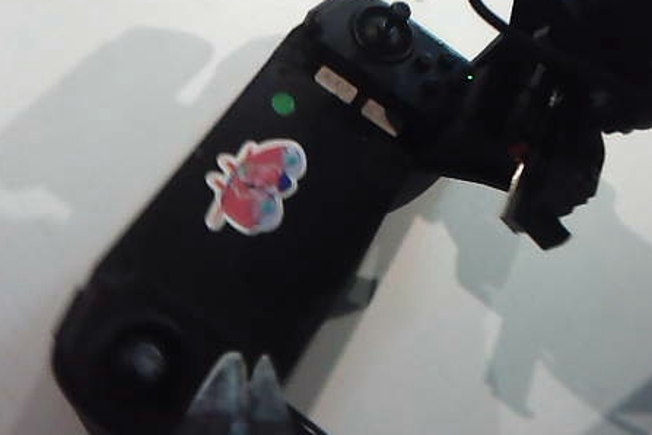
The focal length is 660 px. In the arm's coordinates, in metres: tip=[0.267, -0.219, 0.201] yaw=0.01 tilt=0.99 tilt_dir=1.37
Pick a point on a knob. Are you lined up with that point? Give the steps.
Knob: pixel (140, 361)
Where the gripper would land if lowered straight down: (147, 414)
Error right in the image ≈ -0.004 m
Error up in the image ≈ 0.016 m
Image right, in the arm's axes = (cos(yaw), sin(yaw)) = (cos(0.01), sin(0.01)) = (1.000, 0.010)
Image up, in the arm's axes = (-sin(yaw), cos(yaw)) = (-0.010, 1.000)
Move = error right × image right + error up × image up = -0.004 × (1.000, 0.010) + 0.016 × (-0.010, 1.000) = (-0.004, 0.016) m
Target = tip + move = (0.267, -0.219) + (-0.004, 0.016) = (0.263, -0.203) m
Distance to move = √((-0.004)² + 0.016²) = 0.016 m
Lined up (within 0.02 m)? 0.016 < 0.02, so yes
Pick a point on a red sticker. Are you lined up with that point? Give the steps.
Red sticker: pixel (255, 186)
Where the gripper would land if lowered straight down: (147, 414)
Error right in the image ≈ 0.033 m
Error up in the image ≈ 0.085 m
Image right, in the arm's axes = (cos(yaw), sin(yaw)) = (cos(0.01), sin(0.01)) = (1.000, 0.010)
Image up, in the arm's axes = (-sin(yaw), cos(yaw)) = (-0.010, 1.000)
Move = error right × image right + error up × image up = 0.033 × (1.000, 0.010) + 0.085 × (-0.010, 1.000) = (0.032, 0.085) m
Target = tip + move = (0.267, -0.219) + (0.032, 0.085) = (0.299, -0.134) m
Distance to move = √(0.032² + 0.085²) = 0.091 m
Lined up (within 0.02 m)? 0.091 ≥ 0.02, so no
